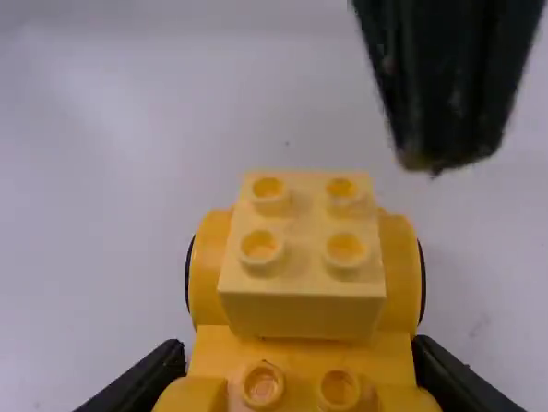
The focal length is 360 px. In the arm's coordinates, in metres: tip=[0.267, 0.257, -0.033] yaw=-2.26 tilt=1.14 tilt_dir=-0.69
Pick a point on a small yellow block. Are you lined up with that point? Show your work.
Small yellow block: at (302, 272)
Going straight down, the gripper lands at: (298, 358)
Gap right in the image: about 0.001 m
Gap up in the image: about 0.005 m
Image right, in the arm's axes = (cos(yaw), sin(yaw)) = (cos(-2.26), sin(-2.26)) = (-0.636, -0.772)
Image up, in the arm's axes = (-sin(yaw), cos(yaw)) = (0.772, -0.636)
Move = gap right * image right + gap up * image up = 0.001 * (-0.636, -0.772) + 0.005 * (0.772, -0.636) = (0.003, -0.004) m
Target = tip + move = (0.267, 0.257) + (0.003, -0.004) = (0.270, 0.253) m
Length of the move = sqrt(0.003^2 + (-0.004)^2) = 0.005 m
Lined up (within 0.02 m)? 0.005 < 0.02, so yes
